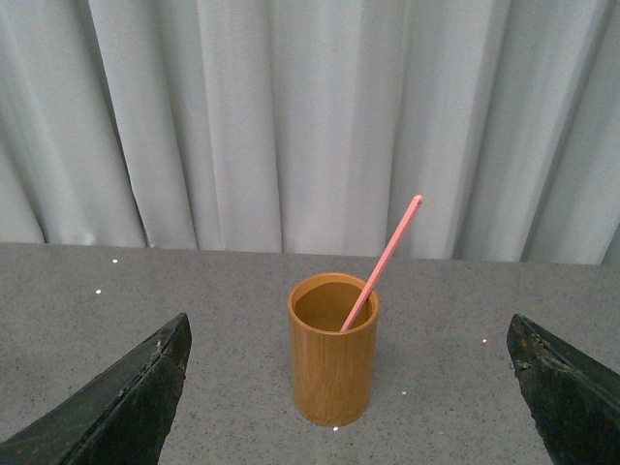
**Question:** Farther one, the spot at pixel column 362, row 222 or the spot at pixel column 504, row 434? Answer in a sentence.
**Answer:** Of the pair the spot at pixel column 362, row 222 and the spot at pixel column 504, row 434, the one farther out is the spot at pixel column 362, row 222.

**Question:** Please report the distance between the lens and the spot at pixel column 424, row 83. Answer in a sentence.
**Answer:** From the viewpoint of this photo, the spot at pixel column 424, row 83 is 522 mm away.

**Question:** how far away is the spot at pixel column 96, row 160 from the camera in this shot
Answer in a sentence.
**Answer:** The range from the camera to the spot at pixel column 96, row 160 is 567 mm.

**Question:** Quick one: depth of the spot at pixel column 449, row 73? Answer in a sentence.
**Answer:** From the lens, the spot at pixel column 449, row 73 is about 500 mm away.

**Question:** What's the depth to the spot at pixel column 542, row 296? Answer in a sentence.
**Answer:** The camera is separated from the spot at pixel column 542, row 296 by 546 mm.

